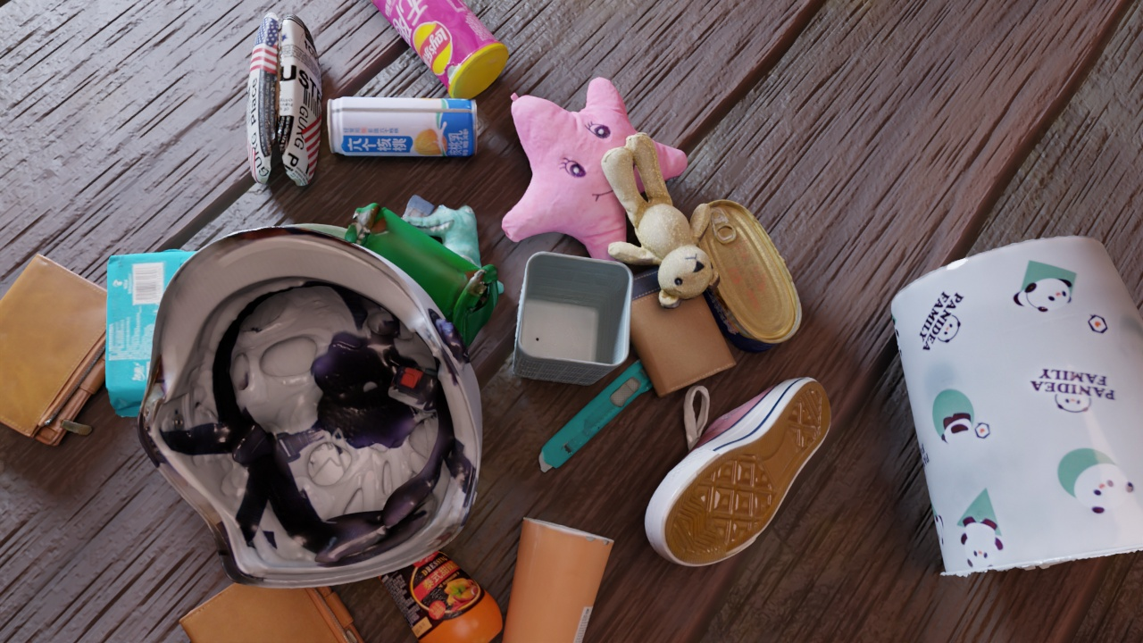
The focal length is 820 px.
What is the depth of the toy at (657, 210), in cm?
73.2
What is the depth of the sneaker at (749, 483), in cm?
71.8
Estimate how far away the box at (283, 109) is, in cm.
74.7
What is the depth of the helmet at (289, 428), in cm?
60.6
